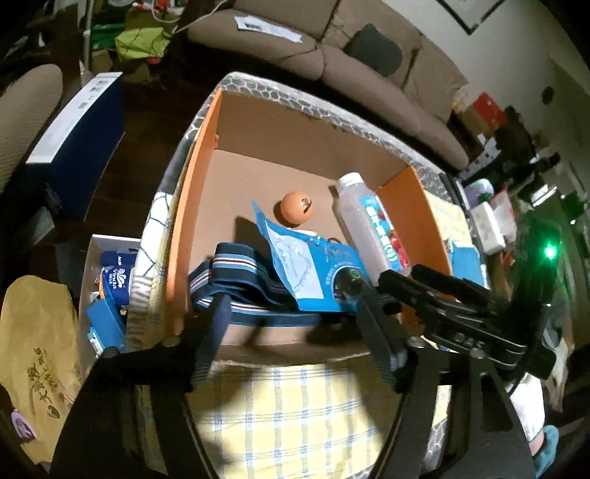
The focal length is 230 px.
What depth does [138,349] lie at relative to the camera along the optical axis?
0.483 ft

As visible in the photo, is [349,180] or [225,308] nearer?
[225,308]

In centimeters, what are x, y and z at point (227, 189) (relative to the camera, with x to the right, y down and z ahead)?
(-7.6, -5.5, 25.2)

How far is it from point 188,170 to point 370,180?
0.964ft

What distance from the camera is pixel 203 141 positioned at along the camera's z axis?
16.1cm

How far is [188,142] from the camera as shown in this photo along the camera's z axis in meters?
0.266

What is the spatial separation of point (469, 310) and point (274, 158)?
28.0 centimetres

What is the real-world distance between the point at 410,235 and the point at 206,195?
0.278 meters

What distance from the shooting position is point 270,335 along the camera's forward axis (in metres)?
0.206

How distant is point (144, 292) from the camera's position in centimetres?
17.2

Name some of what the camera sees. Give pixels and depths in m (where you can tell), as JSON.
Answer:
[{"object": "open cardboard box", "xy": [192, 206]}, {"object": "yellow bag", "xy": [33, 350]}, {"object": "apple label", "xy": [369, 225], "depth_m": 0.275}, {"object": "blue pouch", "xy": [313, 265], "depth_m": 0.219}, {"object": "orange ball", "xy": [297, 208], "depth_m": 0.245}, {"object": "striped navy strap", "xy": [236, 284], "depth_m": 0.169}]

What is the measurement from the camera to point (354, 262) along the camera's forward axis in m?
0.255

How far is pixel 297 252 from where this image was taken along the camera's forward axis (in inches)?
8.76

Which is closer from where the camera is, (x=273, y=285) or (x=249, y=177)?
(x=273, y=285)

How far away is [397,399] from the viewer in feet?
0.743

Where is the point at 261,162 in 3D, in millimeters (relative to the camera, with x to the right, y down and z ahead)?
(-43, -102, 293)

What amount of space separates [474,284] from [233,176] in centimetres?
30.3

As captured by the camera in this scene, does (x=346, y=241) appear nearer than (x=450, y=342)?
No
